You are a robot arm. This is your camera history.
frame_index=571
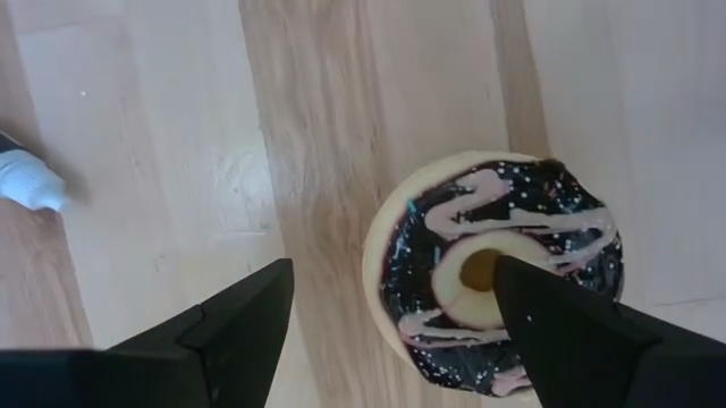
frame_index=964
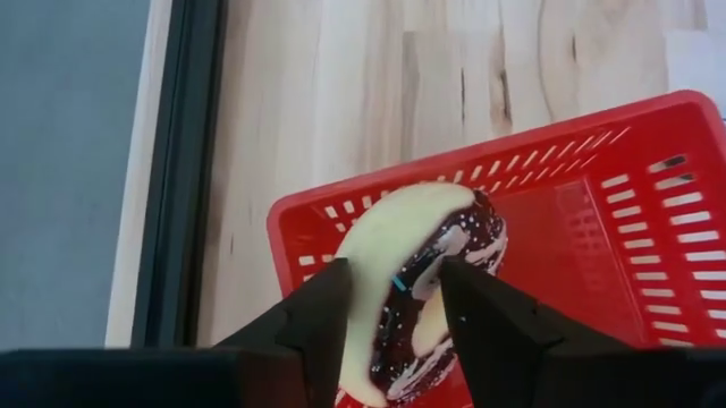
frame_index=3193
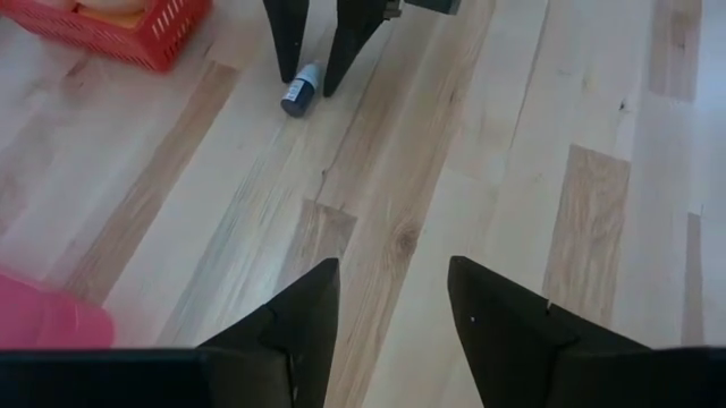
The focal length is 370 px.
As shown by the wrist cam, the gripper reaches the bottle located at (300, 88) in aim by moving up.
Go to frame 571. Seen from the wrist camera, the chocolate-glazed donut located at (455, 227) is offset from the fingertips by 1.7 cm to the right.
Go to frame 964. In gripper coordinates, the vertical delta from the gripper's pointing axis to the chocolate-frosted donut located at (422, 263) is 0.6 cm up.
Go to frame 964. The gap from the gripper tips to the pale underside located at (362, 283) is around 1.4 cm.
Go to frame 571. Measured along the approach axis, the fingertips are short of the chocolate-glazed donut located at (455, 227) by 0.6 cm.
